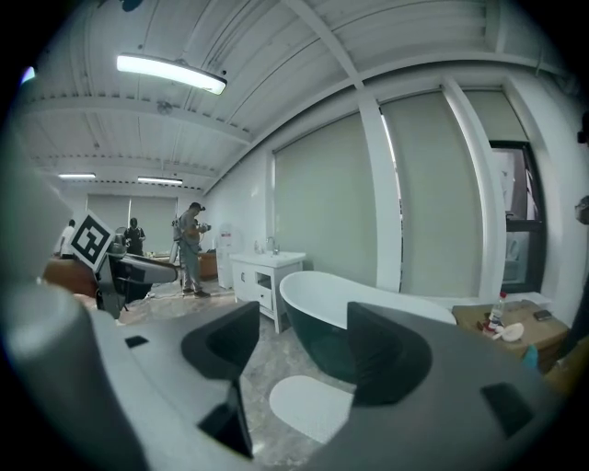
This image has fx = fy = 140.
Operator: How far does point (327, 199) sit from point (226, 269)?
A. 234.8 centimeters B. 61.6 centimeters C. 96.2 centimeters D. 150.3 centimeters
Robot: A
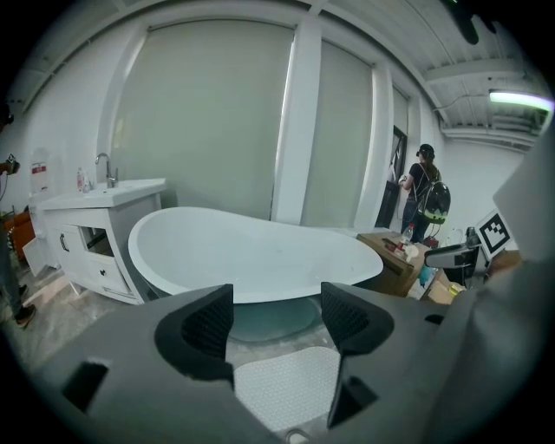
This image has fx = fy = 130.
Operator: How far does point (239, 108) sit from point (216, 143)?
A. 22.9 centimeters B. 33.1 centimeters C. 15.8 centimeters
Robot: B
